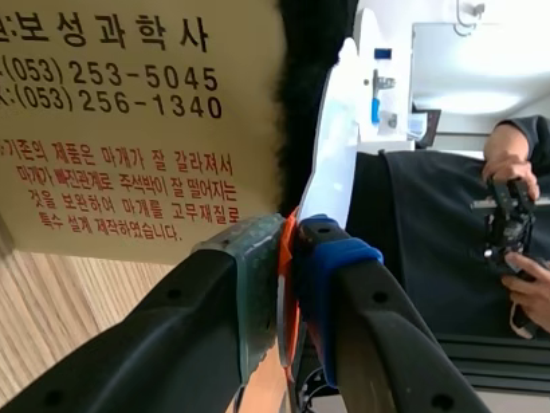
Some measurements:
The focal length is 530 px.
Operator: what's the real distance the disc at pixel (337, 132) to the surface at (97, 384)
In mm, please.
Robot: Approximately 97 millimeters.
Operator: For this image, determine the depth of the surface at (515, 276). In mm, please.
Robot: Approximately 793 millimeters.
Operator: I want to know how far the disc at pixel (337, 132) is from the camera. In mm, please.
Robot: Approximately 144 millimeters.
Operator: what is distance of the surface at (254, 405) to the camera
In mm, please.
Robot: Approximately 538 millimeters.
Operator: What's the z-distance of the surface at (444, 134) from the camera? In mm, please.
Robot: Approximately 2859 millimeters.
